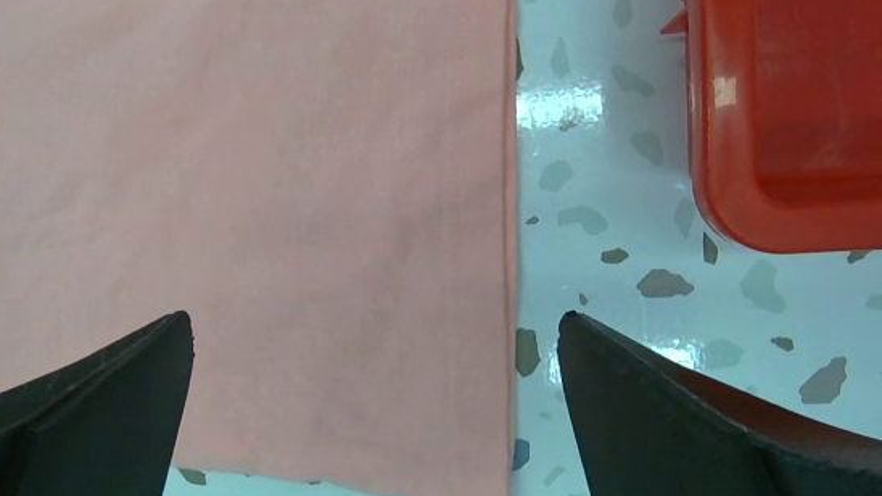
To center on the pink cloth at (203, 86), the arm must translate left.
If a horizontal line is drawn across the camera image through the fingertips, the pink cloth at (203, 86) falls above it.
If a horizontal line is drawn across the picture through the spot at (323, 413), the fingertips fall above it.
